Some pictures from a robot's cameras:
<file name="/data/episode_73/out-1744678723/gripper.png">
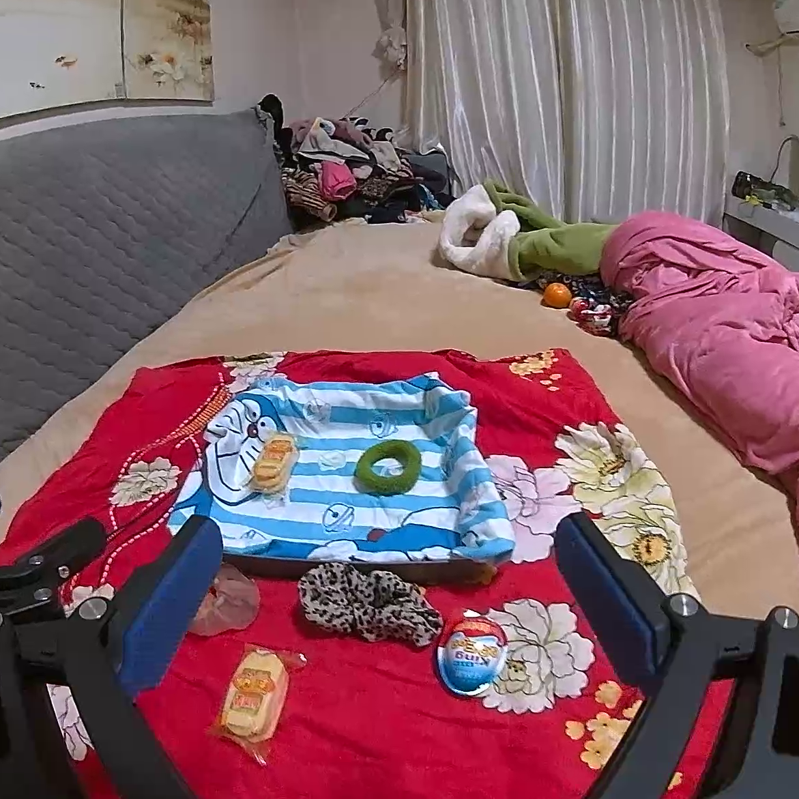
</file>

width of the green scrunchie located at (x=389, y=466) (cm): 7
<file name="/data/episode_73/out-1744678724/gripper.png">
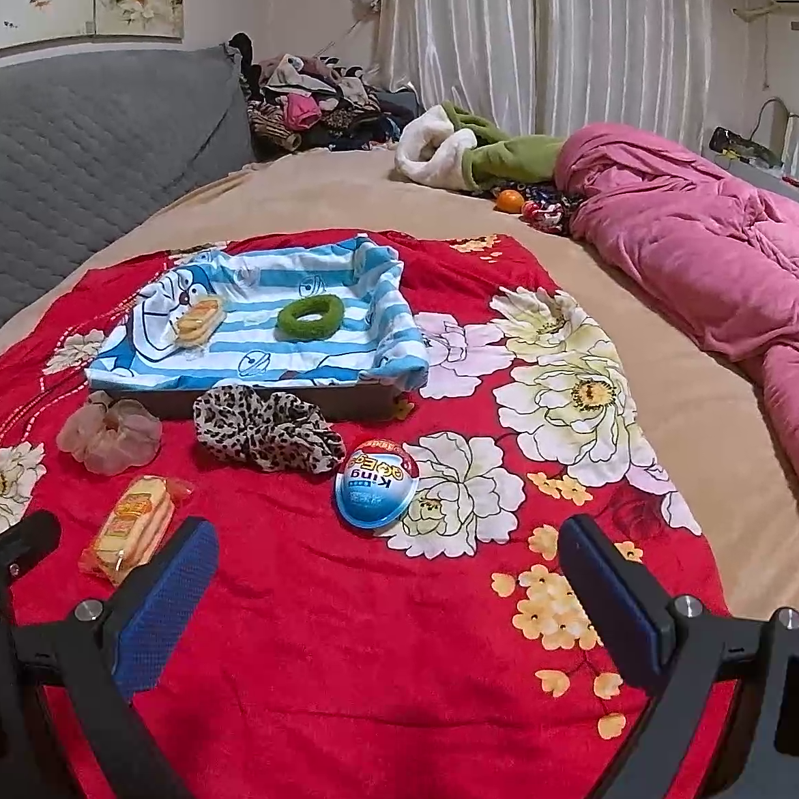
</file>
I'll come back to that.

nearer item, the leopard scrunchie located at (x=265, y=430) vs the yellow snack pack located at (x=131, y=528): yellow snack pack
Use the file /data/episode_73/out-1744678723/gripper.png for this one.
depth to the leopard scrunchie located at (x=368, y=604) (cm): 33
